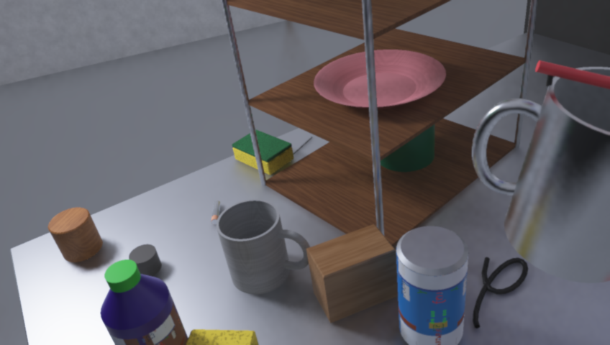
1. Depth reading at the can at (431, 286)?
48 centimeters
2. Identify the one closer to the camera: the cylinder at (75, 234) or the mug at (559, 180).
the mug
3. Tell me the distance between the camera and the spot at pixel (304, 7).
59 centimeters
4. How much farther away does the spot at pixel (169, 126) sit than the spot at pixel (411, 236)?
211 centimeters
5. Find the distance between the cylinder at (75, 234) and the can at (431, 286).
48 centimeters
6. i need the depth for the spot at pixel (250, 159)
85 centimeters
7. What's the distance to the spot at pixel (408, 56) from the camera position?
74 centimeters
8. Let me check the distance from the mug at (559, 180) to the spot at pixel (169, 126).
246 centimeters
